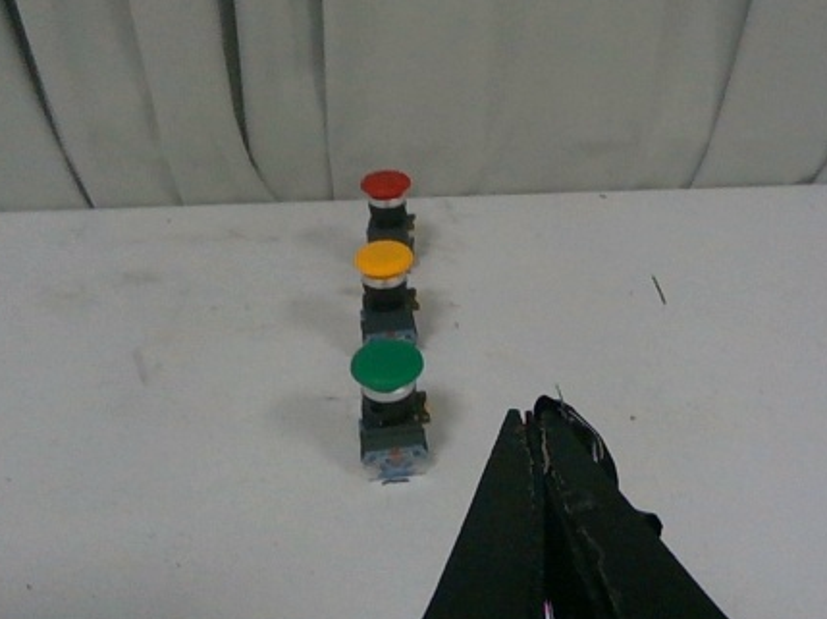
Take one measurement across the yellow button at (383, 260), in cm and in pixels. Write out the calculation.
Actual size ≈ 3.7 cm
Opposite edges: (355, 260), (413, 260)
Size in the image = 413 − 355 = 58 px
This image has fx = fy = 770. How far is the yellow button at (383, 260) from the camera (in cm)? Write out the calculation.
Depth = focal length × actual size / size in the image = 770 × 3.7 / 58 = 49.1 cm
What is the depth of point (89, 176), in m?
0.705
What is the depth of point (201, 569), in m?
0.390
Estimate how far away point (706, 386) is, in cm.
49.5
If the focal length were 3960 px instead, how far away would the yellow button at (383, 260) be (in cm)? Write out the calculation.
Depth = focal length × actual size / size in the image = 3960 × 3.7 / 58 = 252.6 cm
